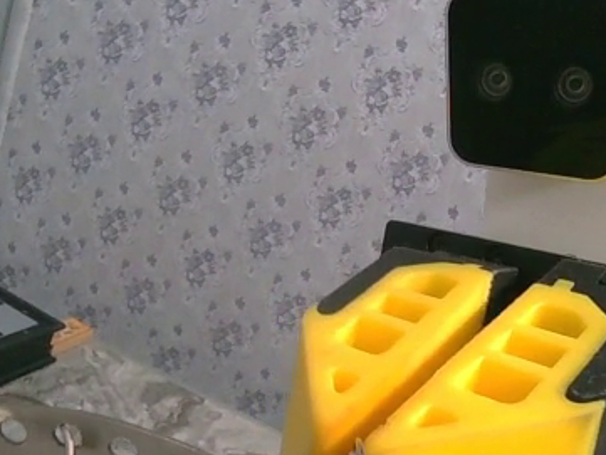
The real-world distance between the surface at <509, 237> and the surface at <532, 447> is approximately 81 millimetres.
Straight-line distance, the surface at <52, 136> to the surface at <148, 262>: 180 millimetres.
Taking depth into account, the surface at <286, 61> and the surface at <219, 141> are 113 millimetres apart.
